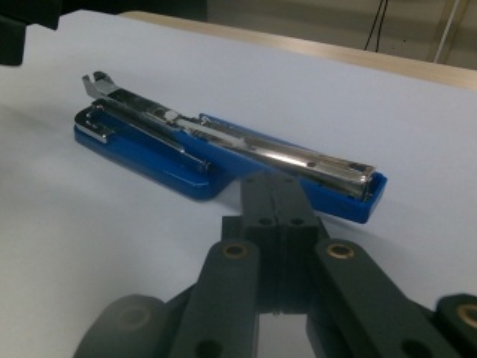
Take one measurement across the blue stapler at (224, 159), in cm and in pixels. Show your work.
True size ≈ 4.3 cm
Opposite edges: (211, 198), (236, 126)
Apparent size = √((236 - 211)² + (198 - 126)²) = 76 px
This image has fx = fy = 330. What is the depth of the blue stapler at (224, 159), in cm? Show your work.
Depth = focal length × true size / apparent size = 330 × 4.3 / 76 = 18.7 cm
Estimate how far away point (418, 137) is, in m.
0.223
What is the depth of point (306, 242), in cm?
7.5
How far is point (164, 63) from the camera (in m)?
0.346
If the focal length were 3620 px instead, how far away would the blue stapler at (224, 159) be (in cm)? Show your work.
Depth = focal length × true size / apparent size = 3620 × 4.3 / 76 = 204.8 cm
